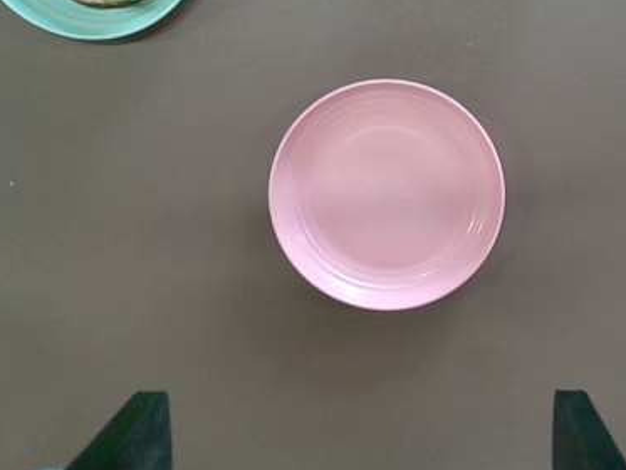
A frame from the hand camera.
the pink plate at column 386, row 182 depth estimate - 0.57 metres
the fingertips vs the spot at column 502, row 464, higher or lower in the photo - higher
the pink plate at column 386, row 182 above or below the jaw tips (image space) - above
